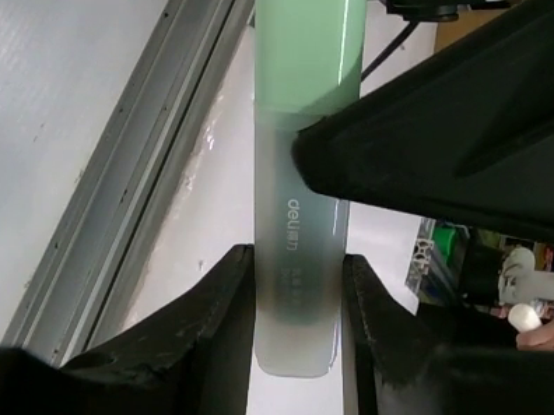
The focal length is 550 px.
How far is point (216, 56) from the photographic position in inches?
15.12

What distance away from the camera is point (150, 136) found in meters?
0.343

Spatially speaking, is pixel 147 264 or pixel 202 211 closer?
pixel 147 264

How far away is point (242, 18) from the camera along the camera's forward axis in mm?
396

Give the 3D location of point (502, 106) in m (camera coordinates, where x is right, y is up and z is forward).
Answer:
(0.045, 0.020, 0.106)

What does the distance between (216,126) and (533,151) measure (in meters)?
0.290

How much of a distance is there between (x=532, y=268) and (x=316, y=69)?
0.954 meters

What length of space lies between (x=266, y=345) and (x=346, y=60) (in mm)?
78

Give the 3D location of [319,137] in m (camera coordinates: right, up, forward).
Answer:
(0.009, 0.014, 0.113)

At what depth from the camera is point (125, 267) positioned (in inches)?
13.53

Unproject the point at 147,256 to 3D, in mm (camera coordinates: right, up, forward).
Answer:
(-79, -30, 345)

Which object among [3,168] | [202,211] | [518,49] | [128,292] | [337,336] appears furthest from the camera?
[202,211]

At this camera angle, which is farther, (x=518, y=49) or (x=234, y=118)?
(x=234, y=118)

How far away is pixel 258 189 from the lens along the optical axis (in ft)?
0.433

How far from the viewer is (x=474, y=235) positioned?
100.0 centimetres

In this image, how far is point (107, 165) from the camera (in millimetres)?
316

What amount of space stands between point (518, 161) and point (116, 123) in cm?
25.4

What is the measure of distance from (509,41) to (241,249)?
8.1 centimetres

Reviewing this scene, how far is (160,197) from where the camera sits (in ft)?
1.166

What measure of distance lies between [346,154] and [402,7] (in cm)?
32.1

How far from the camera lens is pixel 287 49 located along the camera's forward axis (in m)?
0.118

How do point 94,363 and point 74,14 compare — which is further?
point 74,14

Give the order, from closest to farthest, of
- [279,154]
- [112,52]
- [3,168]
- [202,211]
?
[279,154]
[3,168]
[112,52]
[202,211]
